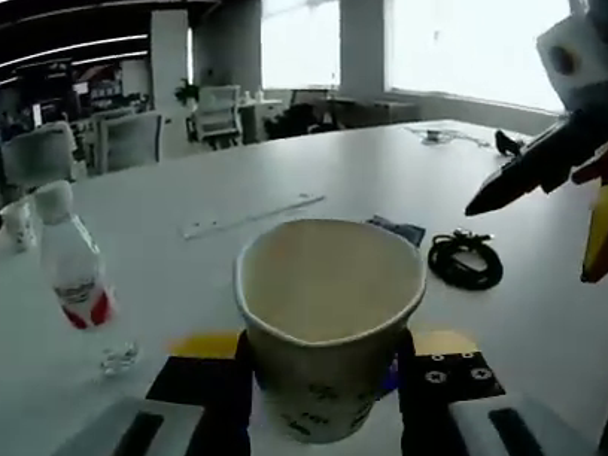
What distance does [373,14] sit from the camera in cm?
252.1

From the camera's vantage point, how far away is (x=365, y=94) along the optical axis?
2944mm

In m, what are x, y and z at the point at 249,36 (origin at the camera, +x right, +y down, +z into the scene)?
(-0.895, -2.996, 4.284)

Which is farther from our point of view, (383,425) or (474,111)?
(474,111)

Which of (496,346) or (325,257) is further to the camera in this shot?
(496,346)

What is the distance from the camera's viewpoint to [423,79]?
2.401m

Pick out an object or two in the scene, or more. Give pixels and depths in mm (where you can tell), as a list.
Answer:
- white paper cup [328, 324]
- small water bottle [75, 273]
- little cup [21, 222]
- white strip [251, 215]: 562 mm
- white table [316, 169]: 823 mm
- black cable coil [465, 258]

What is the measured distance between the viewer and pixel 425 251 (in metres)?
0.434

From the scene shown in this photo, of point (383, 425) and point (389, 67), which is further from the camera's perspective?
point (389, 67)

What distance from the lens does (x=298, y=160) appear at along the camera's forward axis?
35.55 inches

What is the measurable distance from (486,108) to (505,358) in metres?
2.396

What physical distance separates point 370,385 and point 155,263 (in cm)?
39.9

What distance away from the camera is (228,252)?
447 millimetres

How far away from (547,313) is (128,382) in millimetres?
444

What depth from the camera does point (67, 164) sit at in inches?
67.60

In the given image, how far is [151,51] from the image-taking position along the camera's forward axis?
14.897 feet

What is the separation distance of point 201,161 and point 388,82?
2.383m

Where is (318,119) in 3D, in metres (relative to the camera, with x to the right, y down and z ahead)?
(0.134, -1.034, 2.912)
